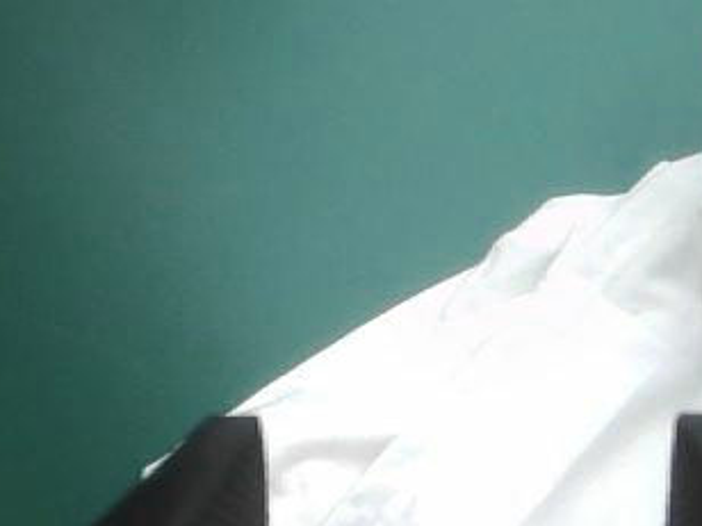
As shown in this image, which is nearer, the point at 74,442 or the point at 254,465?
the point at 254,465

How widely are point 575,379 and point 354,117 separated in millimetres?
162

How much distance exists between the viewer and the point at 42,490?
474 millimetres

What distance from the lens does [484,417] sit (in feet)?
1.489

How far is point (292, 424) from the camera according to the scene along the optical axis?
0.468 metres

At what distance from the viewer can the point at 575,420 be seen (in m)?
0.447

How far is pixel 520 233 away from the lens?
486 millimetres

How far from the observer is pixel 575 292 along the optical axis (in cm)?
46.7

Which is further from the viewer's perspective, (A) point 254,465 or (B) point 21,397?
(B) point 21,397

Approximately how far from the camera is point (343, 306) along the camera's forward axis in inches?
19.21

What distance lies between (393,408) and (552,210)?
0.111 m

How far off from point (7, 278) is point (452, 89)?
0.214m

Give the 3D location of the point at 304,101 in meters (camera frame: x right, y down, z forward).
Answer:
(-0.022, -0.076, 0.530)

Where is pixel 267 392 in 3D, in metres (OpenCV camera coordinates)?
(-0.034, 0.053, 0.475)

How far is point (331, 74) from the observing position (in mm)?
534

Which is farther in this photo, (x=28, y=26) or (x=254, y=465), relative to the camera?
(x=28, y=26)

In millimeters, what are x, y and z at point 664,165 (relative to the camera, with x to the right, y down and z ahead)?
(139, -44, 490)

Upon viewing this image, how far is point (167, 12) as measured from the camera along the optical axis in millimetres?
559

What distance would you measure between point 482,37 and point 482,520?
22.8 centimetres

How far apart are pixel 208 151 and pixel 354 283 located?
0.316ft

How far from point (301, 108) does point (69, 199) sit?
4.40 inches
